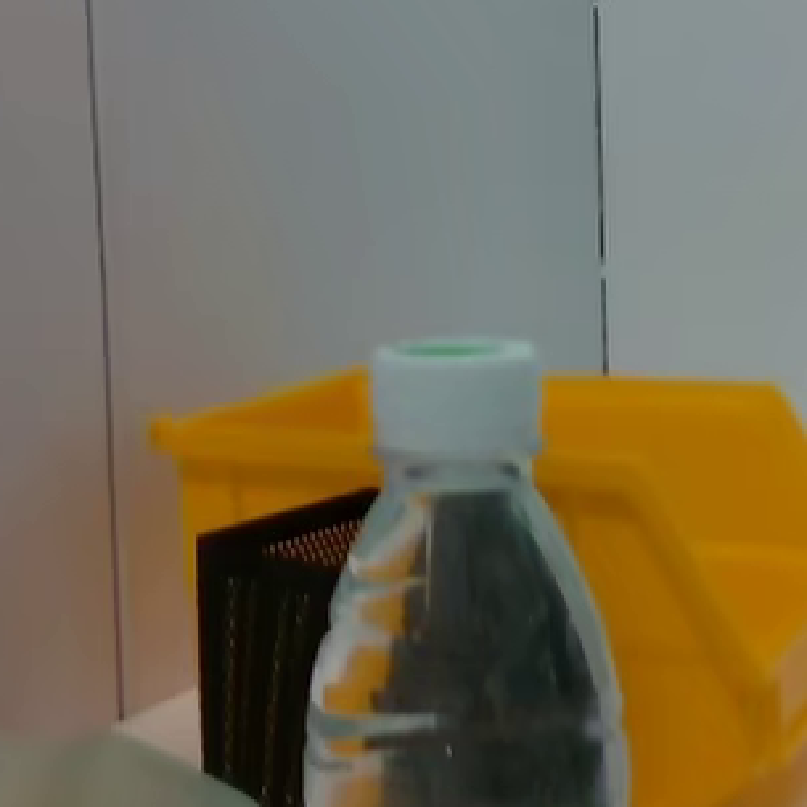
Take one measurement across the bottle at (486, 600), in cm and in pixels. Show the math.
True size ≈ 4.8 cm
Edges: (334, 600), (594, 600)
Size in pixels = 594 - 334 = 260 px
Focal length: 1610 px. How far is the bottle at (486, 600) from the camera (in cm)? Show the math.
Depth = focal length × true size / size in pixels = 1610 × 4.8 / 260 = 29.7 cm
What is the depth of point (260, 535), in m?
0.47
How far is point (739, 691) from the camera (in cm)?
48.0
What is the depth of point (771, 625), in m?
0.59
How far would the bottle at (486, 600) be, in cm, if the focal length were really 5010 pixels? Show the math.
Depth = focal length × true size / size in pixels = 5010 × 4.8 / 260 = 92.5 cm
